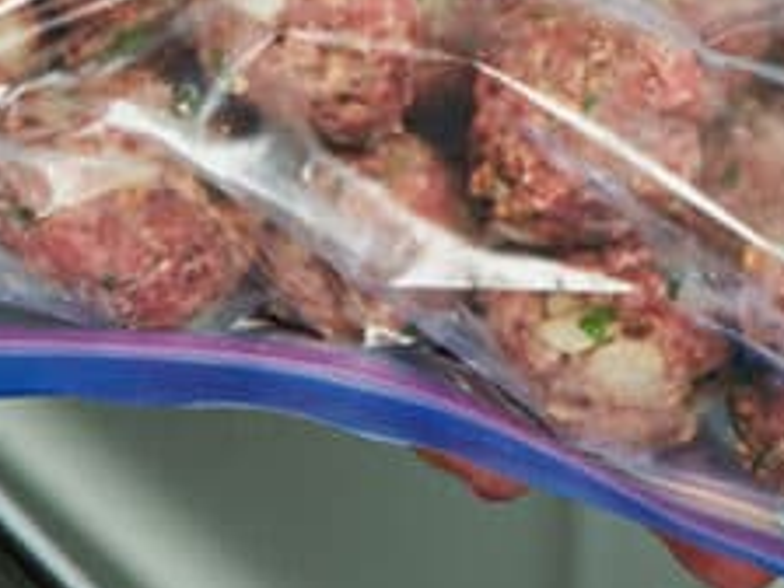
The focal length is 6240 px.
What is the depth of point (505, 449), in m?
0.92
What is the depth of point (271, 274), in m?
0.93
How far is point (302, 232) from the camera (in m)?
0.93
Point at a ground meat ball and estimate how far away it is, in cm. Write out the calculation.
Position in the image: (113, 204)
Endpoints: (8, 124), (229, 299)
Apparent size = sqrt((229 - 8)^2 + (299 - 124)^2) = 282 px
True size: about 4.2 cm
Depth = focal length * true size / apparent size = 6240 * 4.2 / 282 = 92.9 cm
